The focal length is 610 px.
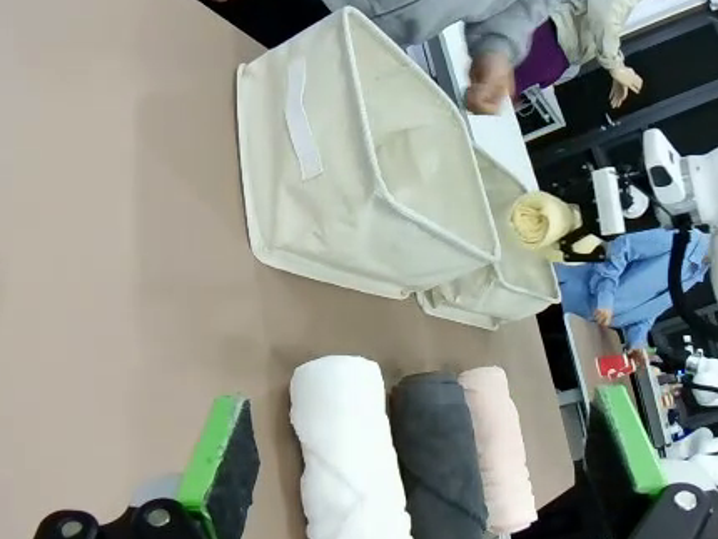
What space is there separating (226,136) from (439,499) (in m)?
0.400

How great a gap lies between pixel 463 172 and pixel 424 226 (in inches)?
9.36

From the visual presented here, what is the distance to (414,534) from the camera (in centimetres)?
56.5

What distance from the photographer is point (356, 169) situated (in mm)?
478

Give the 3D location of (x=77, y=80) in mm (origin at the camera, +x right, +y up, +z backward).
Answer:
(-211, 136, -402)

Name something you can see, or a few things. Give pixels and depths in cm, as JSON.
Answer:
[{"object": "grey towel", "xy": [439, 469], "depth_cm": 56.9}, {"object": "cream towel", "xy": [498, 448], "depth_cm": 69.9}, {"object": "white towel", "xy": [356, 481], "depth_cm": 43.8}]

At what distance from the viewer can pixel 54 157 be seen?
0.369m

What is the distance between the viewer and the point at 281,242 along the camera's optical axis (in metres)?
0.520

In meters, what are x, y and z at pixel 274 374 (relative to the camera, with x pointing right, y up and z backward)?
(-0.071, -0.088, -0.498)

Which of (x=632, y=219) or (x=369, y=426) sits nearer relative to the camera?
(x=369, y=426)

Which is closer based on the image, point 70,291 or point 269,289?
point 70,291

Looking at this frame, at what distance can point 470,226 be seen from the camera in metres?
0.717

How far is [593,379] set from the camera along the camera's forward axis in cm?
201.8

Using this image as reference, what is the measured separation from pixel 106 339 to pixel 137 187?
0.404 feet

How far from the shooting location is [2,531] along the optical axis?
262 millimetres

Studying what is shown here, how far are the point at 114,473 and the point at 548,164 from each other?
4518 mm

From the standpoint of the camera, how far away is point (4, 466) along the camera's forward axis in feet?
0.913

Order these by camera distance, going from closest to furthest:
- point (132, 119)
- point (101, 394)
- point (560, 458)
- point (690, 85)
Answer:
point (101, 394) < point (132, 119) < point (560, 458) < point (690, 85)
